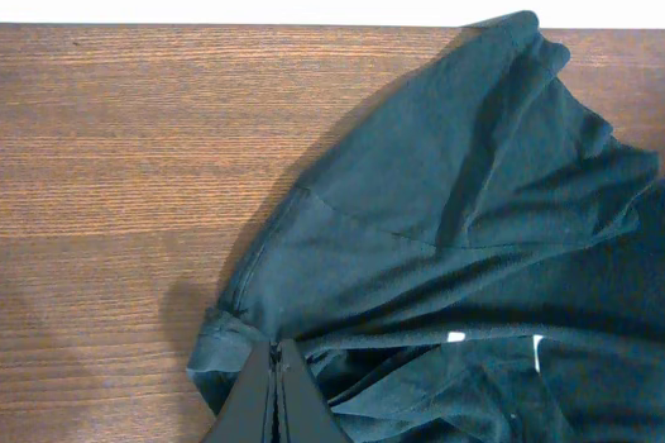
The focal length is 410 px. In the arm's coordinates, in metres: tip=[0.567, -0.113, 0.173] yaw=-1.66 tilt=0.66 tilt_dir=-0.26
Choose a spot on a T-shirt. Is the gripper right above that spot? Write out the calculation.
T-shirt: at (472, 233)
Where the gripper would land: (244, 319)
Gap right in the image ≈ 0.160 m
Gap up in the image ≈ 0.060 m
Image right, in the arm's axes = (cos(yaw), sin(yaw)) = (cos(-1.66), sin(-1.66)) = (-0.089, -0.996)
Image up, in the arm's axes = (-sin(yaw), cos(yaw)) = (0.996, -0.089)
Move = gap right × image right + gap up × image up = 0.160 × (-0.089, -0.996) + 0.060 × (0.996, -0.089) = (0.046, -0.165) m
Target = tip + move = (0.567, -0.113) + (0.046, -0.165) = (0.613, -0.278) m
Length of the move = √(0.046² + (-0.165)²) = 0.171 m
Lined up (within 0.02 m)? 0.171 ≥ 0.02, so no
